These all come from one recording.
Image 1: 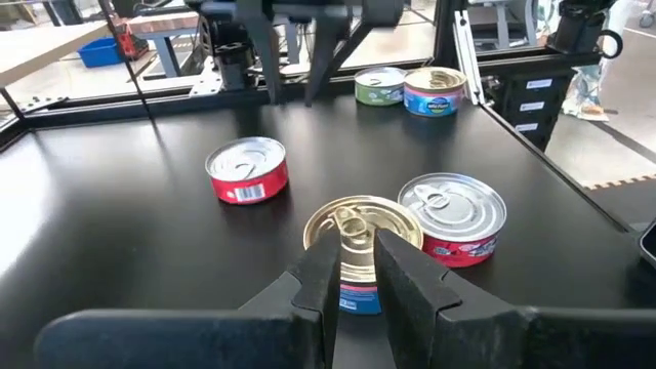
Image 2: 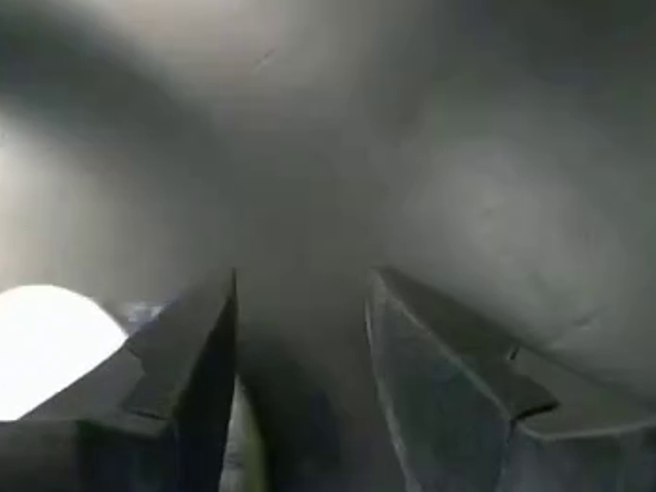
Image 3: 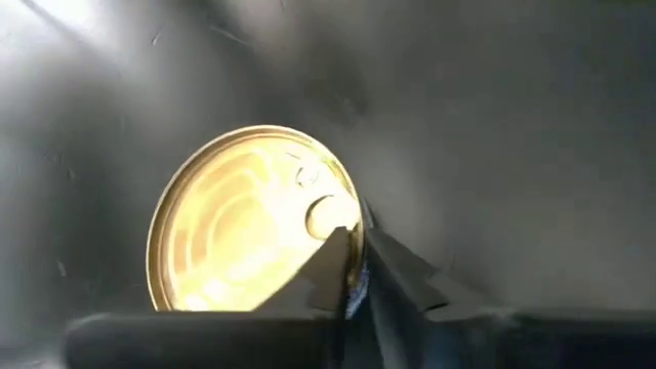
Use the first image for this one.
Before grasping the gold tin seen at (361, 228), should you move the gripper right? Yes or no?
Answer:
Yes
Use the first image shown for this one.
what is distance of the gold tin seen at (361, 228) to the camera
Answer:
The camera is 24.7 centimetres from the gold tin seen at (361, 228).
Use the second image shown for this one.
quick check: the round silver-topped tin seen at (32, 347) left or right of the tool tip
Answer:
Pretty sure it's left.
